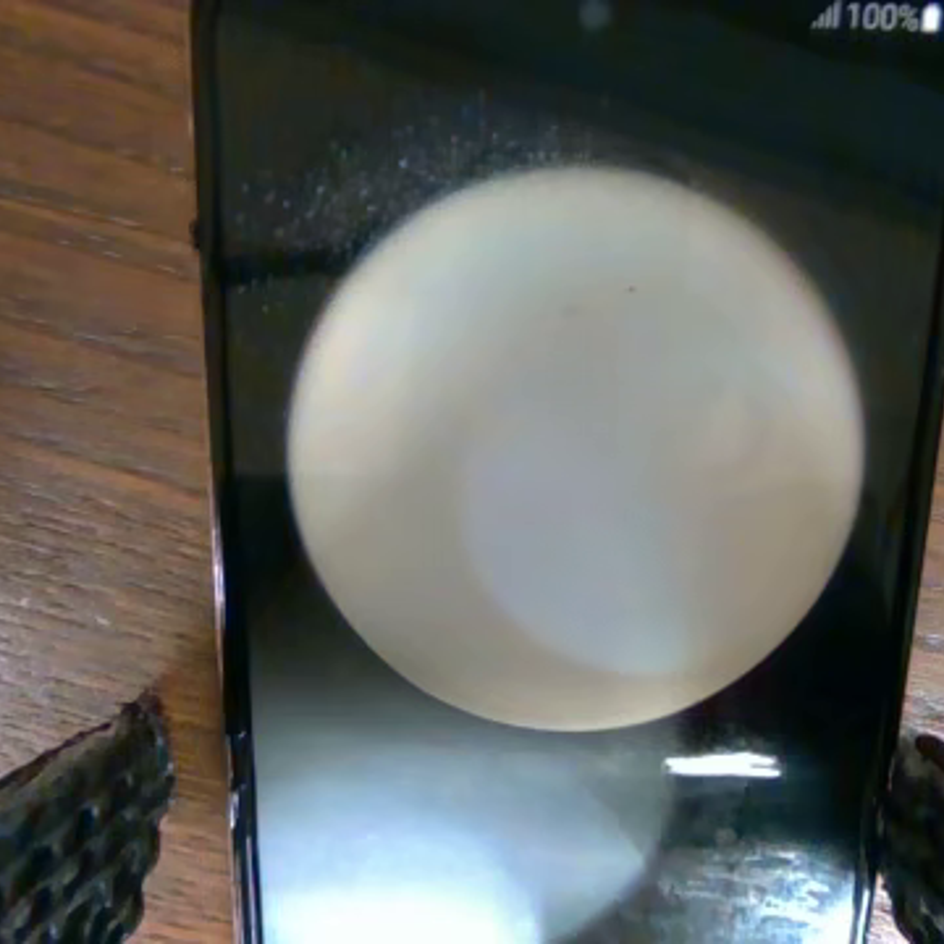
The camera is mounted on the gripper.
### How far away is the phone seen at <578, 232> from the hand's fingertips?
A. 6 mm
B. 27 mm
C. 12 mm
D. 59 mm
D.

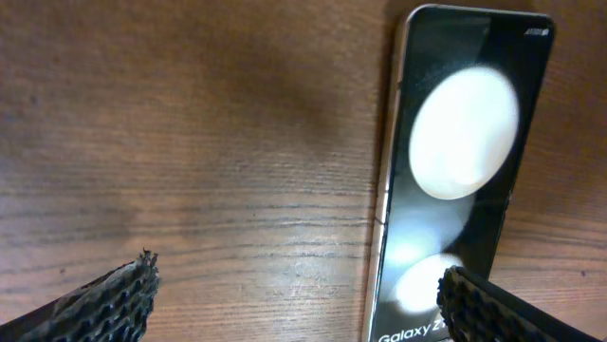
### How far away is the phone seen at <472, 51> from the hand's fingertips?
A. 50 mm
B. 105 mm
B.

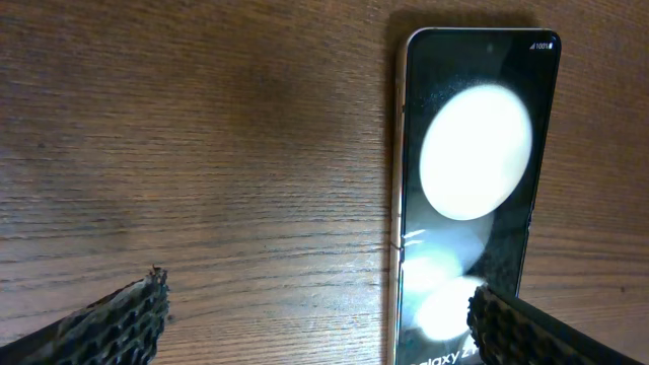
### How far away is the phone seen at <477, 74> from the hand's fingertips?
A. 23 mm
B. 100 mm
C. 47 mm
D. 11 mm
B.

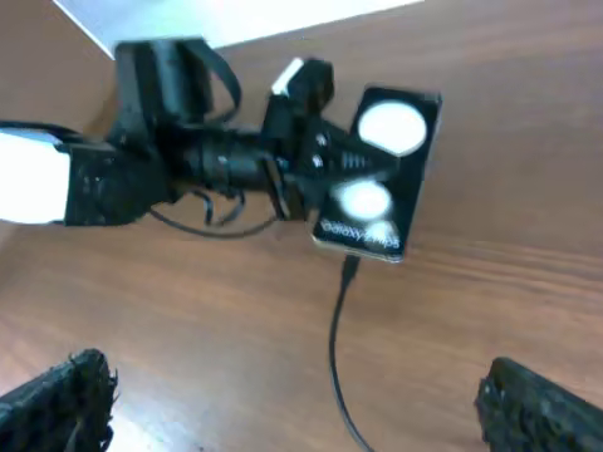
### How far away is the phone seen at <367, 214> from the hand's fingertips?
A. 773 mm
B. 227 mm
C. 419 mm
B.

